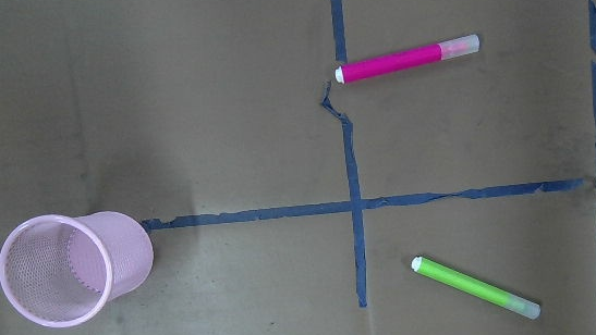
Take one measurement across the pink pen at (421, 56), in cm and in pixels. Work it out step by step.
True span ≈ 13.7 cm
Endpoints: (334, 76), (479, 43)
Span in the image = √((479 - 334)² + (76 - 43)²) = 149 px
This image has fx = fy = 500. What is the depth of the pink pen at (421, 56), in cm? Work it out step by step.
Depth = focal length × true span / span in the image = 500 × 13.7 / 149 = 46.0 cm
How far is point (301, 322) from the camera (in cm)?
50.3
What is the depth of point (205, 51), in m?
0.470
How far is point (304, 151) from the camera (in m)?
0.483
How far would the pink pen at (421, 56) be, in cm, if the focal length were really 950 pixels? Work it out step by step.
Depth = focal length × true span / span in the image = 950 × 13.7 / 149 = 87.3 cm
